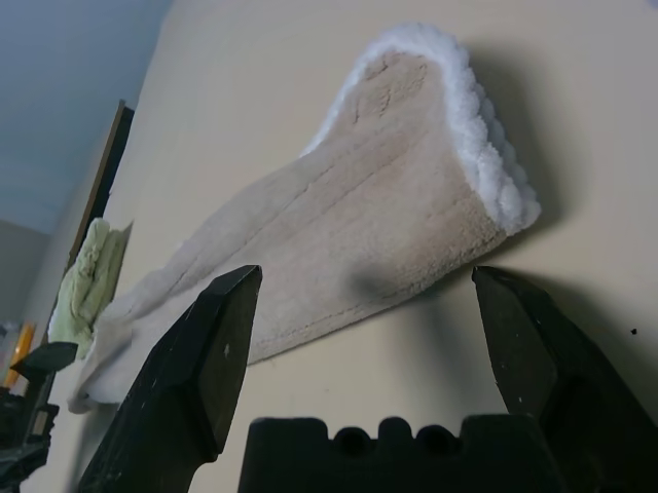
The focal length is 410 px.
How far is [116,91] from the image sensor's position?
173.3 centimetres

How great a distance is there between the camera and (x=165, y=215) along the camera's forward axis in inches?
17.47

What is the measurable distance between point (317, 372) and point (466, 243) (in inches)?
3.13

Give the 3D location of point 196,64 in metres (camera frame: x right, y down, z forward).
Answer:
(-0.195, -0.274, 0.620)

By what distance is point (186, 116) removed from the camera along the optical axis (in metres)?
0.538

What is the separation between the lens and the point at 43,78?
5.436 ft

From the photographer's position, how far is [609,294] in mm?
92

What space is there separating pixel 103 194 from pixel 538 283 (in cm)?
128.7

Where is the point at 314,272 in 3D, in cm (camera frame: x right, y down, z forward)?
(-0.4, 1.3, 17.5)

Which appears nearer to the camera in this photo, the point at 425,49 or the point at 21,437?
the point at 425,49

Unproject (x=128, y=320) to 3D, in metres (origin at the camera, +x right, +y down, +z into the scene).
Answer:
(-0.176, 0.070, 0.362)

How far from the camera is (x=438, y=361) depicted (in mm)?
121

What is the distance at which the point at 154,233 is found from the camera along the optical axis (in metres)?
0.454

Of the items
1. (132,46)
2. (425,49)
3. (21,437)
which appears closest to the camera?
(425,49)

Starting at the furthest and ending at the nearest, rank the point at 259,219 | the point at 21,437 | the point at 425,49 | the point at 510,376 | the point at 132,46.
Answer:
the point at 132,46
the point at 21,437
the point at 259,219
the point at 425,49
the point at 510,376

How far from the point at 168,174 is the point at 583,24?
47.4 cm

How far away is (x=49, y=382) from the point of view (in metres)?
0.357

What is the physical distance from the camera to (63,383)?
582 mm

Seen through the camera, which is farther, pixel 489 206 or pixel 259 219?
pixel 259 219

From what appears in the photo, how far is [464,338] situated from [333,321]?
0.058 m

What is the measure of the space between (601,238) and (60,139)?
237.4 cm

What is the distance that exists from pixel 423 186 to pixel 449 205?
15 millimetres

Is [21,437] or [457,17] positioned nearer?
[457,17]
